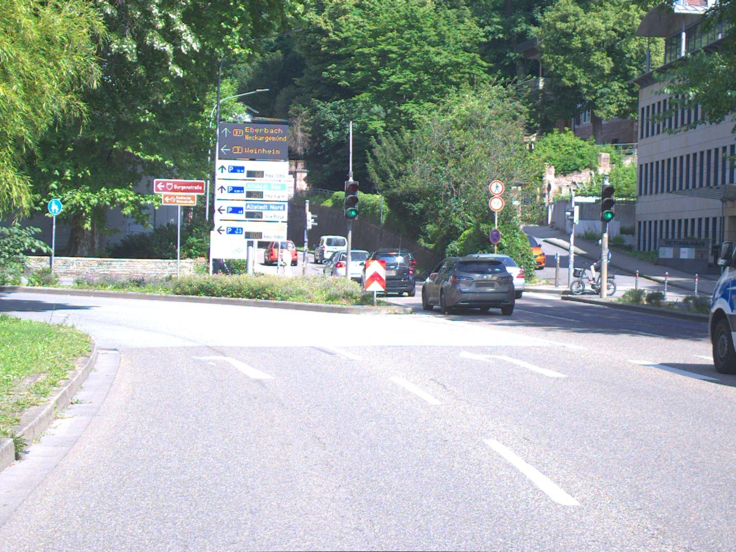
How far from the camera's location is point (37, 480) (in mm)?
10163

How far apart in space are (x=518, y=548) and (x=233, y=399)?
8026 millimetres

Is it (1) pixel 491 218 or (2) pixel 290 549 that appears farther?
(1) pixel 491 218

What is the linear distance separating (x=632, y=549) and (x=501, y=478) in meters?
2.45

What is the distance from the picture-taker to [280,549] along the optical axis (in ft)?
26.0

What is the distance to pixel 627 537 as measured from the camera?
840cm

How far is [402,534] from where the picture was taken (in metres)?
8.36

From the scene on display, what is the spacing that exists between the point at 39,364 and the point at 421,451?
21.3 ft

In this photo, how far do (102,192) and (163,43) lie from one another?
3031 cm

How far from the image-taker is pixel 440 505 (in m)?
9.41

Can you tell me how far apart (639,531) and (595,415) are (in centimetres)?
598

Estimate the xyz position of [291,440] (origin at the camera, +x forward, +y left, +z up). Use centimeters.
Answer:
(1237, 60, -128)

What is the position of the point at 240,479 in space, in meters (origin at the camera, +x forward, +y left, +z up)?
(10.26, 0.83, -1.32)

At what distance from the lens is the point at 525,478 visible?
1042 centimetres

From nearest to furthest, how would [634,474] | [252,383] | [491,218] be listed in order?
1. [634,474]
2. [252,383]
3. [491,218]

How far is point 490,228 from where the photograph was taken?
63515 mm

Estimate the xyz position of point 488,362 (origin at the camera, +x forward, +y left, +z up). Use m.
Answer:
(20.65, -1.57, -1.13)

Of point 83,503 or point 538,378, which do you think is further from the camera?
point 538,378

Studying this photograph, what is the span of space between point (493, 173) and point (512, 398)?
47.6 meters

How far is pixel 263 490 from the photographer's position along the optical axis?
32.1 feet

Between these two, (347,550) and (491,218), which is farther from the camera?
(491,218)

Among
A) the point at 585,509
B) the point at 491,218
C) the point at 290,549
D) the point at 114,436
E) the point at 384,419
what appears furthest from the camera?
the point at 491,218

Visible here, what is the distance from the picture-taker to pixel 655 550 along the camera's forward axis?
26.1ft
